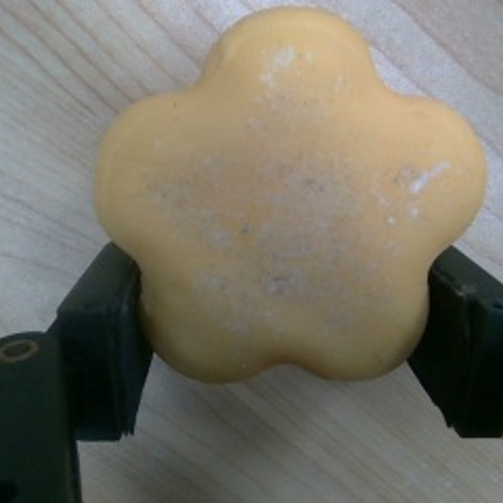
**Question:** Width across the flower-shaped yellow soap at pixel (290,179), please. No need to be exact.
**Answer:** Around 6 centimetres across.

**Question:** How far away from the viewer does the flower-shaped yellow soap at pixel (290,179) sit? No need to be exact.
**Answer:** Roughly 7 centimetres.

